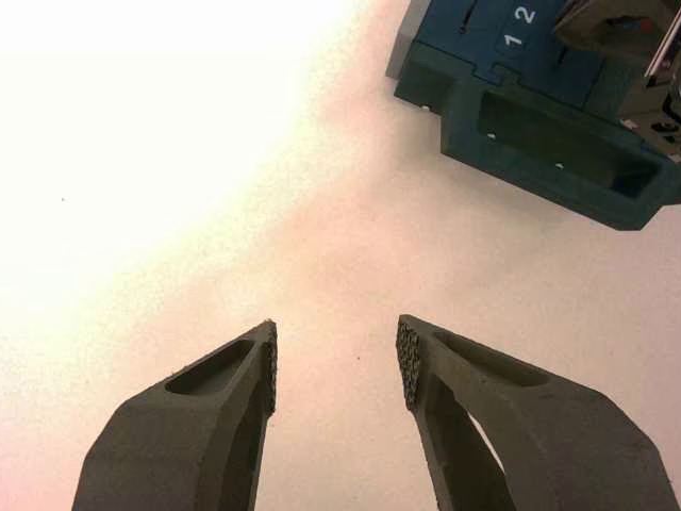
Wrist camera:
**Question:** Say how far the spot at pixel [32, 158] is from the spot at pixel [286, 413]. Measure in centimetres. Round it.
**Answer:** Around 29 cm, point to point.

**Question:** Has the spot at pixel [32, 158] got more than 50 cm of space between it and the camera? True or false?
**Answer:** False

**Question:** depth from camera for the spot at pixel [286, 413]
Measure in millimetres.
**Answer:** Depth: 360 mm.

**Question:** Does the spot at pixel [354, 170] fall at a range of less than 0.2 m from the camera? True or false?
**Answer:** False

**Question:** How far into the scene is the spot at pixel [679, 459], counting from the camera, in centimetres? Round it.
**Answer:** Depth: 36 cm.

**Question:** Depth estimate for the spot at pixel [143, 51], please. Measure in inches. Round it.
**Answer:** Roughly 14 in from the viewpoint.

